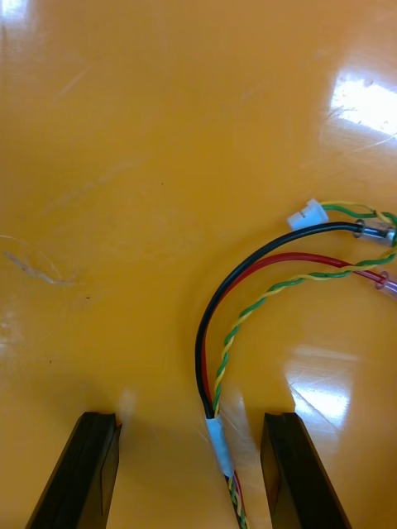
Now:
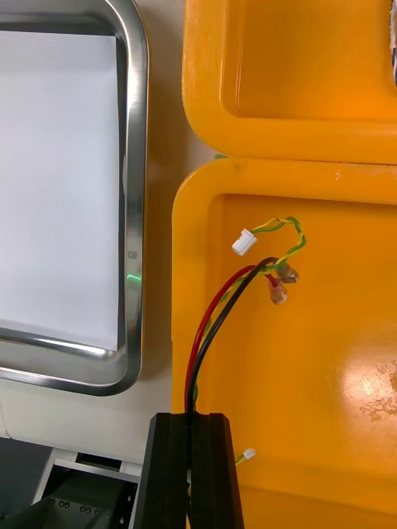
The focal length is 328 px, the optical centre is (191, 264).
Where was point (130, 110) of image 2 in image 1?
out of view
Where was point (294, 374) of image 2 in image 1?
out of view
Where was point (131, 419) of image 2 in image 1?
out of view
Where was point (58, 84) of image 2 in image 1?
out of view
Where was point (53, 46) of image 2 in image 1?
out of view
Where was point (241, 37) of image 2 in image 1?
out of view
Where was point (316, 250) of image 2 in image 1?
out of view
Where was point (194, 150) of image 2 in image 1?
out of view
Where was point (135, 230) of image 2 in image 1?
out of view
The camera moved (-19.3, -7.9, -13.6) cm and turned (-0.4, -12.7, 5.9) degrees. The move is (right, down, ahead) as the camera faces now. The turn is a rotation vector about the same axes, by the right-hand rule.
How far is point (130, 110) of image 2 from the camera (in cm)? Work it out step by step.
Match in image 1: out of view, so can't triangulate
Depth by eye ≈ 17.0 cm
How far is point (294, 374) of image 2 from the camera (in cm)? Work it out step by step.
Match in image 1: out of view, so can't triangulate
Depth by eye ≈ 24.3 cm
